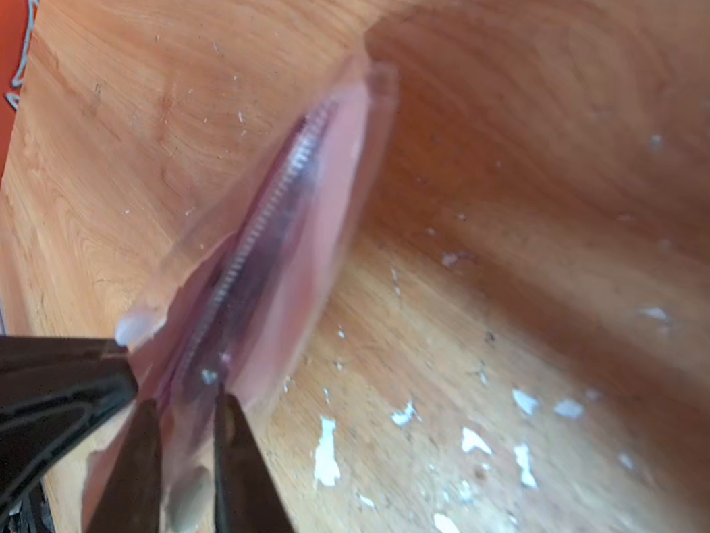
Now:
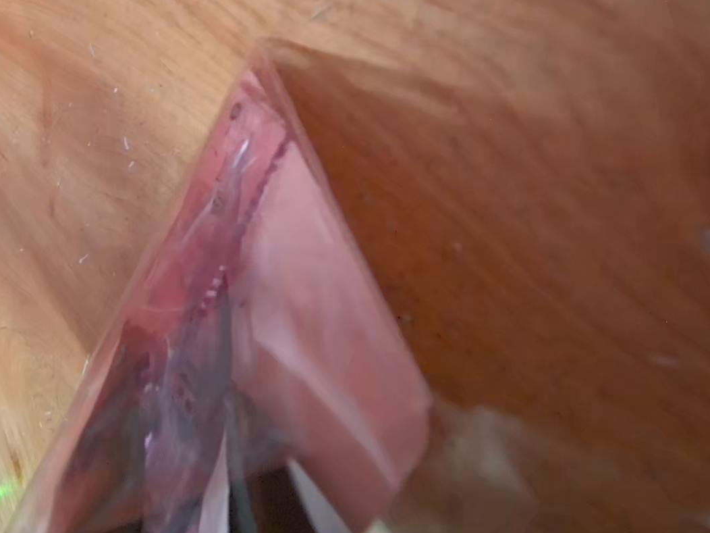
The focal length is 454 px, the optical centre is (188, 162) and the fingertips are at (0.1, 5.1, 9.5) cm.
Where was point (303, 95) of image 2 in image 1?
[392, 72]
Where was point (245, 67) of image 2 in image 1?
[349, 55]
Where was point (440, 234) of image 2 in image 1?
[487, 157]
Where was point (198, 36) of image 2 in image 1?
[312, 35]
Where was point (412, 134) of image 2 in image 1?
[472, 93]
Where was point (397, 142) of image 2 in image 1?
[460, 99]
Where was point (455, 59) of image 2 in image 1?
[504, 44]
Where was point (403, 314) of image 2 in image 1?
[459, 214]
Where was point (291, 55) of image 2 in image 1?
[385, 45]
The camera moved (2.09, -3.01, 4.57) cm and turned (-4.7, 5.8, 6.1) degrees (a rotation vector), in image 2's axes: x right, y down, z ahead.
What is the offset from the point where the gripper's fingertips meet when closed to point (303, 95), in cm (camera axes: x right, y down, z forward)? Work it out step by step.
Match in image 1: (392, 72)
Lens distortion: small
Without the rotation = (392, 72) rotated by (4.7, -5.8, -6.1) degrees = (330, 18)
Disparity in y = 18 - 95 = -77 px
Pixels from centre = 18 - 162 = -144 px
Depth = (focal length · move down - pixels from centre · move ahead) / disparity = (454 · (-3.01) - (-144) · 4.57) / (-77) = (-1366.54 - (-658.08)) / (-77) = -708.46 / (-77) = 9.2 cm
Right of the camera = (x - centre x) · depth / focal length = (303 - 188) · 9.2 / 454 = 2.3 cm
Down from the camera = (y - centre y) · depth / focal length = (95 - 162) · 9.2 / 454 = -1.4 cm
From the fingertips = (right, down, depth) - fingertips = (2.3, -1.4, 9.2) - (0.1, 5.1, 9.5) = (2.2, -6.5, -0.3) cm
Between the fingers? no
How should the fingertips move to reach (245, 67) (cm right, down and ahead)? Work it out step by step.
Match in image 1: (349, 55)
Lens distortion: small
Without the rotation = (349, 55) rotated by (4.7, -5.8, -6.1) degrees = (288, 4)
Disparity in y = 4 - 67 = -63 px
Pixels from centre = 4 - 162 = -158 px
Depth = (focal length · move down - pixels from centre · move ahead) / disparity = (454 · (-3.01) - (-158) · 4.57) / (-63) = (-1366.54 - (-722.06)) / (-63) = -644.48 / (-63) = 10.2 cm
Right of the camera ≈ 1.3 cm
Down from the camera ≈ -2.0 cm
From the fingertips = (right, down, depth) - fingertips = (1.3, -2.0, 10.2) - (0.1, 5.1, 9.5) = (1.2, -7.1, 0.7) cm
Between the fingers? no
